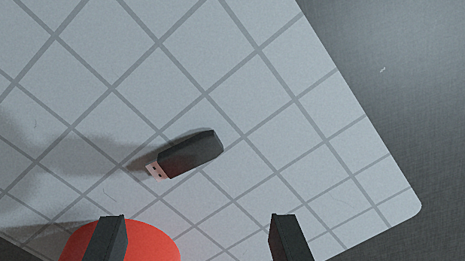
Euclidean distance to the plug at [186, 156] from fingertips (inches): 2
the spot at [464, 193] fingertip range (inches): 8
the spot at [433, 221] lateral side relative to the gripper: right
